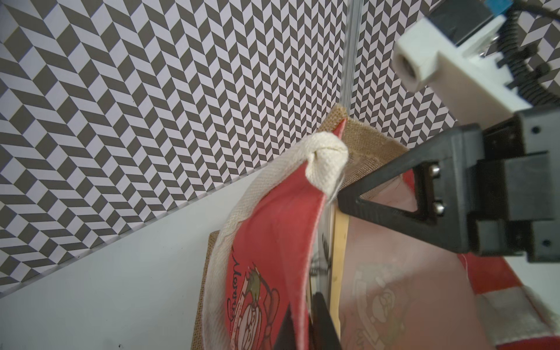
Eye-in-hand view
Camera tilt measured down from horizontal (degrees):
37
